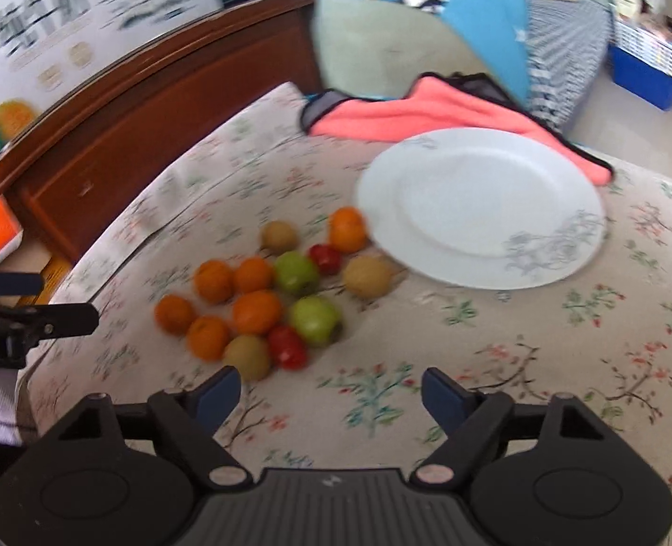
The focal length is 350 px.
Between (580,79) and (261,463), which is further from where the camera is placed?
(580,79)

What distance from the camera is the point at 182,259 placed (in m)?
0.301

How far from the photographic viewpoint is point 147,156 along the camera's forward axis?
0.349 meters

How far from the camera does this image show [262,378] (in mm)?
208

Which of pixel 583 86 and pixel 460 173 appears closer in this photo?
pixel 460 173

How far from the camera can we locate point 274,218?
305 millimetres

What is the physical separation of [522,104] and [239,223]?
359 mm

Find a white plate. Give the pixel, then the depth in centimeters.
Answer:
(477,207), 26.0 centimeters

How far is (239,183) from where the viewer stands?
1.195 ft

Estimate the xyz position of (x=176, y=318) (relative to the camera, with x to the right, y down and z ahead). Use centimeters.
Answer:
(-11.3, 3.2, 23.0)

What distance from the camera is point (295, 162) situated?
1.207 ft

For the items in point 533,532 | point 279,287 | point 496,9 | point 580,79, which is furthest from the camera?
point 580,79

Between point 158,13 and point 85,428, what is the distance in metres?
0.465

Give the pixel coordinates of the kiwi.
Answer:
(248, 357)

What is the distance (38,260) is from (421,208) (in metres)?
0.505

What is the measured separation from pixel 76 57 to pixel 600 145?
125.9 centimetres

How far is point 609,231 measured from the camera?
222mm

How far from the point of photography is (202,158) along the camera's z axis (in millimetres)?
376

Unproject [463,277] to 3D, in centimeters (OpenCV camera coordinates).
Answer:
(7.9, 0.2, 20.9)
